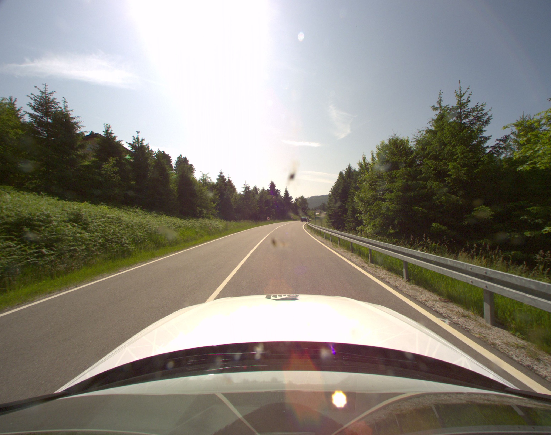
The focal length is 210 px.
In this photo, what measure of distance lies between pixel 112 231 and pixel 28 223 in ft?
9.57

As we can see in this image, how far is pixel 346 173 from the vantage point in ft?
150

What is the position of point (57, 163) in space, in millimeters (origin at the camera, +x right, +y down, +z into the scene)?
(-16303, -3803, 15136)

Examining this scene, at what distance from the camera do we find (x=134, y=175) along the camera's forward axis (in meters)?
20.5

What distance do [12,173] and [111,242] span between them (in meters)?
11.2

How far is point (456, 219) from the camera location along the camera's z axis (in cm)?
1197

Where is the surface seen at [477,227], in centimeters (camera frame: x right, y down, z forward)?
(1250, 71, 1300)

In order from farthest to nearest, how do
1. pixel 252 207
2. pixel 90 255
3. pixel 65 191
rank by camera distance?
1. pixel 252 207
2. pixel 65 191
3. pixel 90 255

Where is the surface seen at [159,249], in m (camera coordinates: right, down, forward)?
(-6.12, 1.68, 10.57)

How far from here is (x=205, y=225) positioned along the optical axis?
21.3 m

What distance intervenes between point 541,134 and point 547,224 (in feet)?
18.9

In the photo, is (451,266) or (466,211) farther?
(466,211)

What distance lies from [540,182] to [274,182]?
238ft

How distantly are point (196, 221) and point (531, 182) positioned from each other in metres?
23.8

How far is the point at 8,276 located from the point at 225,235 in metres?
12.9

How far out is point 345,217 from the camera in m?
38.0

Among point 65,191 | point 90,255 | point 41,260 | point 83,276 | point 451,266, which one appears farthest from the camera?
point 65,191

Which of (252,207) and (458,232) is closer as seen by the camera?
(458,232)

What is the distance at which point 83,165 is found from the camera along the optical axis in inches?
744

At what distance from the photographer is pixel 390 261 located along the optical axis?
6.10 meters

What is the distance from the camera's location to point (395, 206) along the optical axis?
40.8 ft

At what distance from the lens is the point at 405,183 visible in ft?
41.2

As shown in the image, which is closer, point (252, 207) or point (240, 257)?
point (240, 257)
